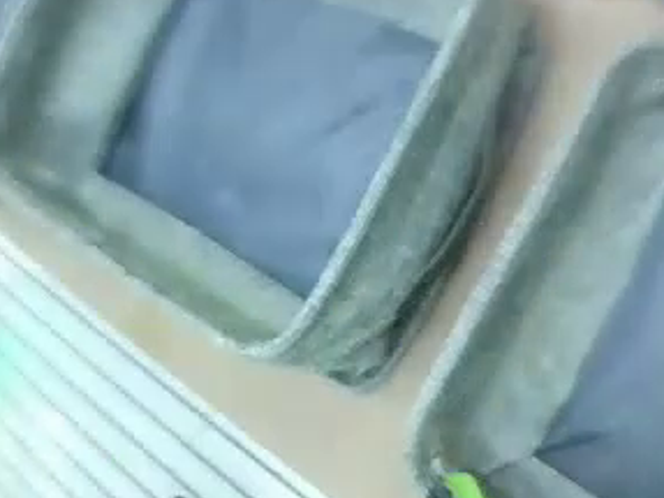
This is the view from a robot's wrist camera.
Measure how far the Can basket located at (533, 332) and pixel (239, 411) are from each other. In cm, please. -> I'd say 19.2 cm.
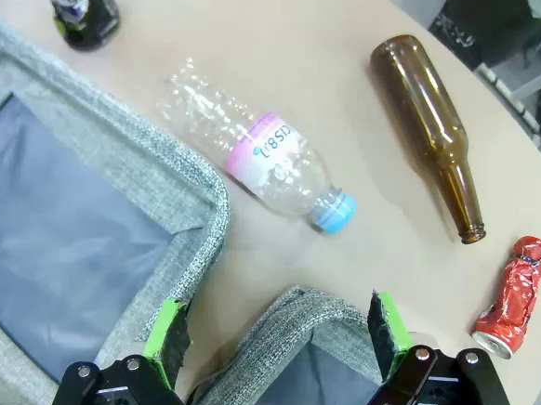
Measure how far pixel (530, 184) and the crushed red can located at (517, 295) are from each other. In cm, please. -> I'd say 15.1 cm.
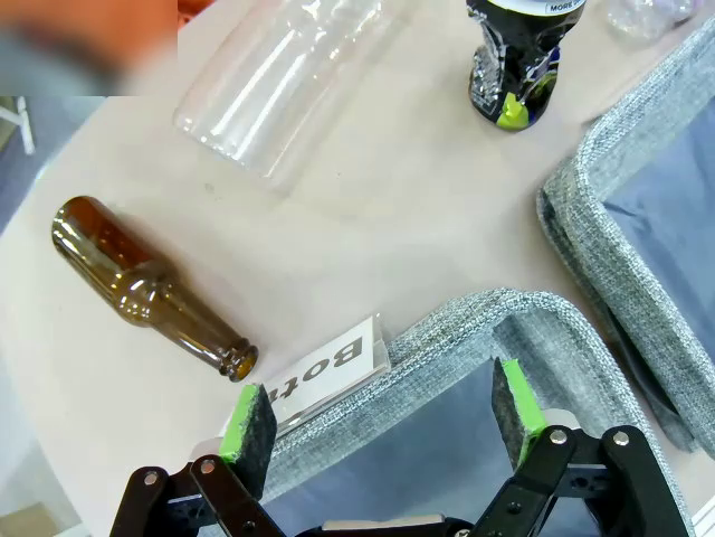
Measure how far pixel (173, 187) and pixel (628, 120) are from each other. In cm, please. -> I'd say 30.3 cm.
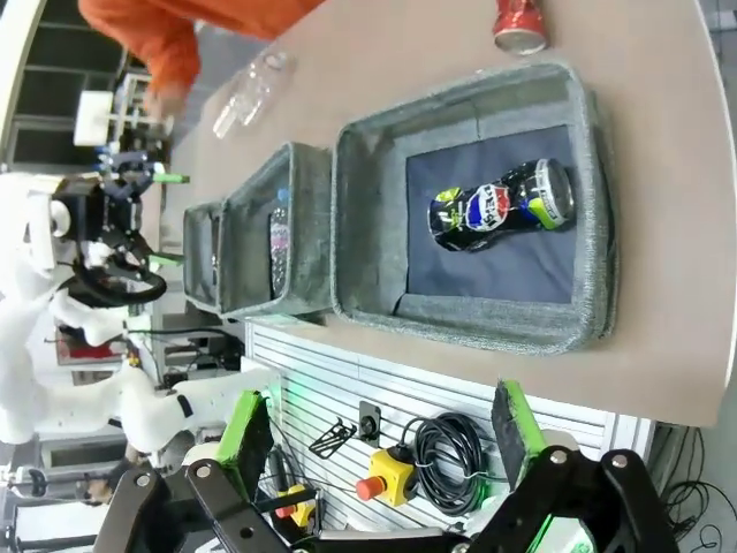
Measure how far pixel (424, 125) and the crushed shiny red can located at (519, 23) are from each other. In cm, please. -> I'd say 15.5 cm.
